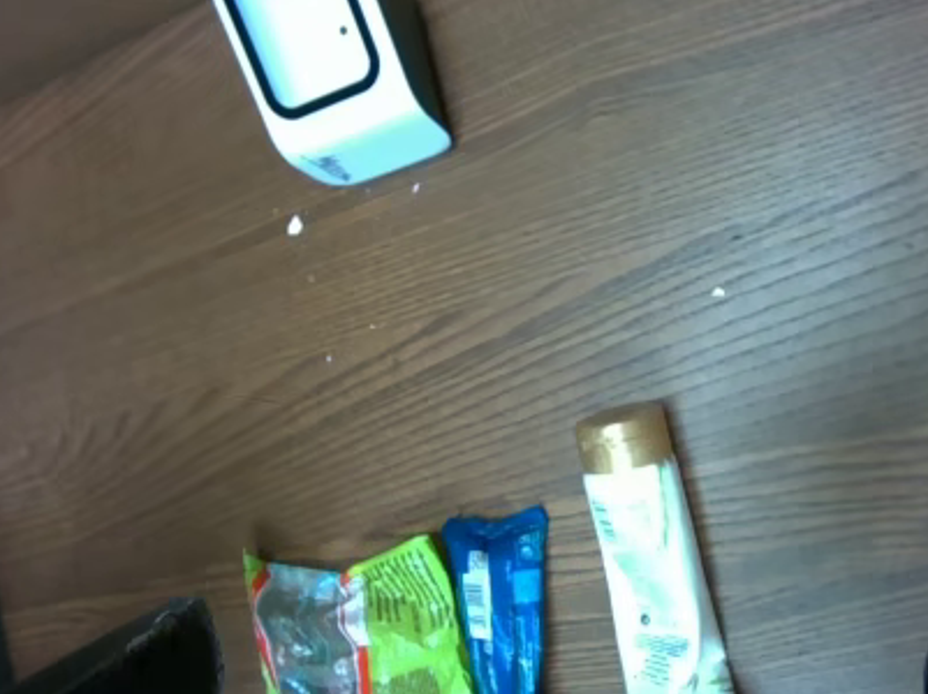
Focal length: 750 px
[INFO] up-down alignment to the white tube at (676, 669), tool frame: 22.7 cm down
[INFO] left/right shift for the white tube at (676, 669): 5.3 cm right
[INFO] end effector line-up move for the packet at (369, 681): 12.5 cm left, 30.1 cm down
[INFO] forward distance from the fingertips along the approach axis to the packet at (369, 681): 26.6 cm
